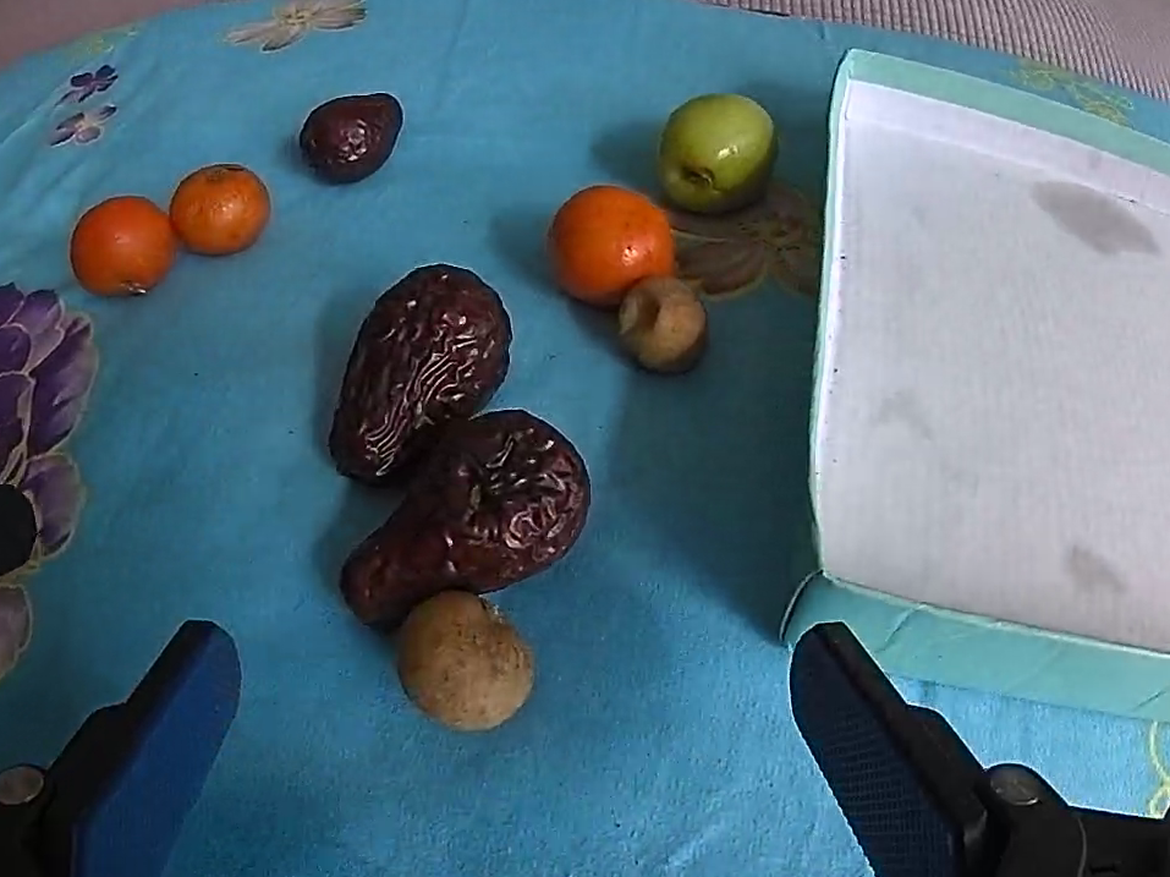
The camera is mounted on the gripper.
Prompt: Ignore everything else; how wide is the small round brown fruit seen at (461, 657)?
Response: 2.7 cm.

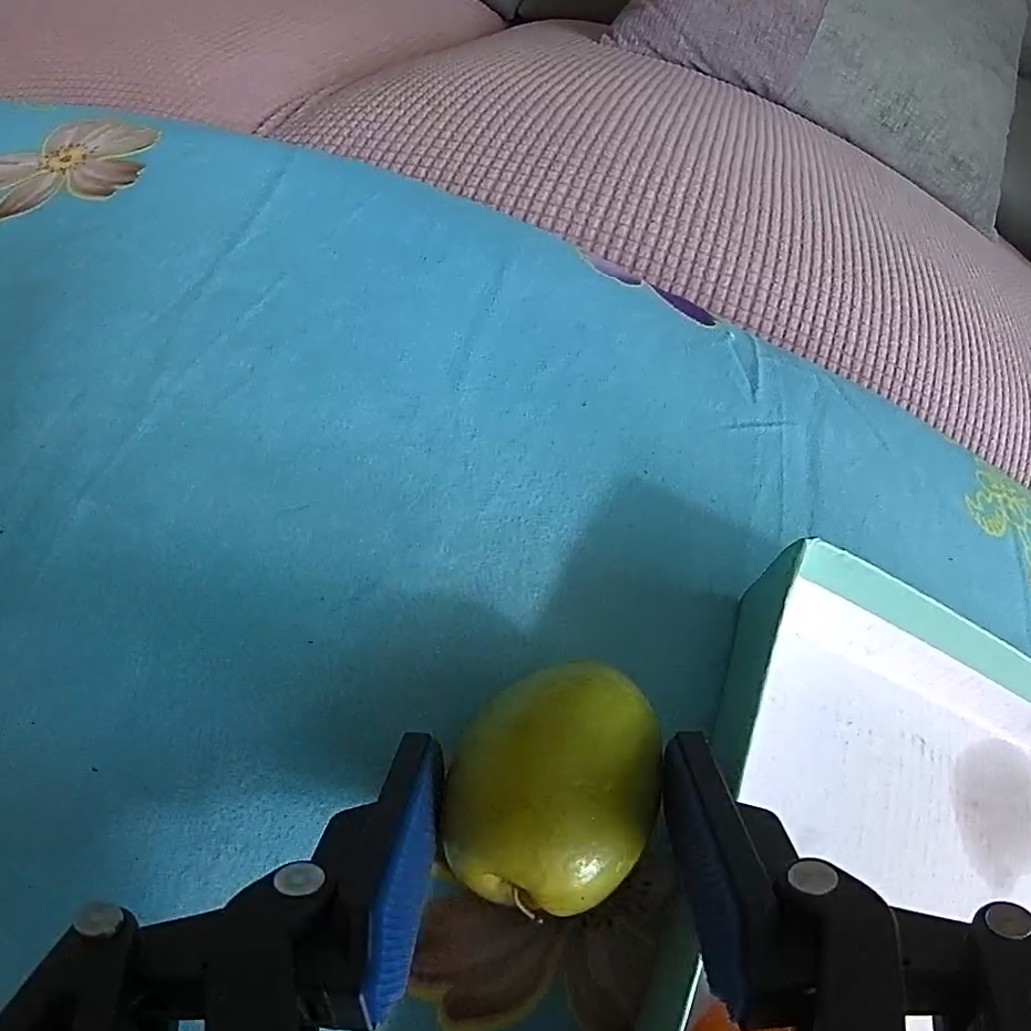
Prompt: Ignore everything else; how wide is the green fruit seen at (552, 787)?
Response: 3.5 cm.

